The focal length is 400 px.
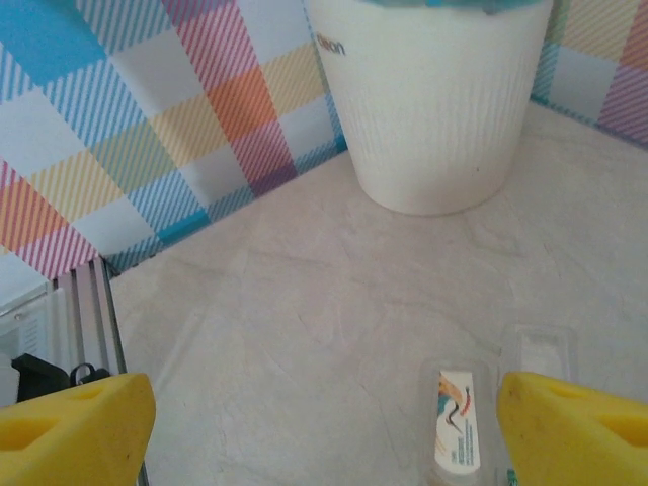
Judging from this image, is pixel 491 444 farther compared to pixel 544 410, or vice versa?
pixel 491 444

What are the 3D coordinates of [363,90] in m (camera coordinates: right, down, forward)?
(0.046, -0.157, 0.405)

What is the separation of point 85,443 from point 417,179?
1.478 ft

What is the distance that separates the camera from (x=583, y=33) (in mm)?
536

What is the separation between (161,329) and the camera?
1.661ft

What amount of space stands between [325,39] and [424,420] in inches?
14.96

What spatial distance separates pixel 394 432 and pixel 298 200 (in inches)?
13.91

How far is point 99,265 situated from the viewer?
2.016ft

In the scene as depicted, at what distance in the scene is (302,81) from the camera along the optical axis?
0.615 meters

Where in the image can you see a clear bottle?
(461, 415)

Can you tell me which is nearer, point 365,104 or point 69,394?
point 69,394

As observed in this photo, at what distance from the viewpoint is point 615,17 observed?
19.51 inches

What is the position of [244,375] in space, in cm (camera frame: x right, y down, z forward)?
(-8.3, 14.4, 43.9)

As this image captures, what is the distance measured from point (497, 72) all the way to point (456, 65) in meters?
0.047

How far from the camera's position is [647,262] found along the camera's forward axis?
1.359 ft

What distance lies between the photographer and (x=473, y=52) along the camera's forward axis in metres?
0.344

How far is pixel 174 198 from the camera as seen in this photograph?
0.633 m

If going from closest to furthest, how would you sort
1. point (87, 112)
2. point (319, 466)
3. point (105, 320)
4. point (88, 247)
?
point (319, 466), point (87, 112), point (105, 320), point (88, 247)
